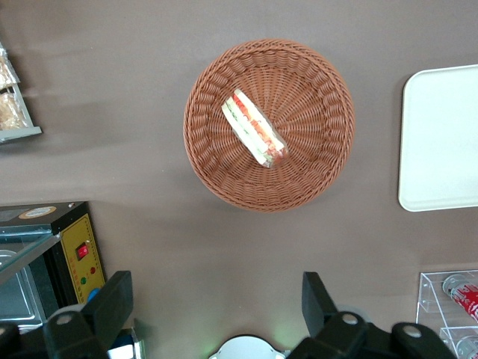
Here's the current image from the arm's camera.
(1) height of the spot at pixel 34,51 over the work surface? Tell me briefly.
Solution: Its height is 0 cm.
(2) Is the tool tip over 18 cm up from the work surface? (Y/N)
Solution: Y
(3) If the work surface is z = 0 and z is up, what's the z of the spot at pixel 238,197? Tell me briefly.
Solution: It's 5 cm up.
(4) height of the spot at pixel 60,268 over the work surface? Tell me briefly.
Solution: Its height is 12 cm.
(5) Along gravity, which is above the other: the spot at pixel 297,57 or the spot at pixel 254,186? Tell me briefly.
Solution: It's the spot at pixel 297,57.
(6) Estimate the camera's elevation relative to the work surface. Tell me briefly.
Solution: It's 56 cm up.
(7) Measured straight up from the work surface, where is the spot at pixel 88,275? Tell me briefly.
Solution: Its height is 6 cm.
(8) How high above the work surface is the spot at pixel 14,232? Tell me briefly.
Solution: It's 12 cm up.
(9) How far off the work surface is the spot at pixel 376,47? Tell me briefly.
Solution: It's 0 cm up.
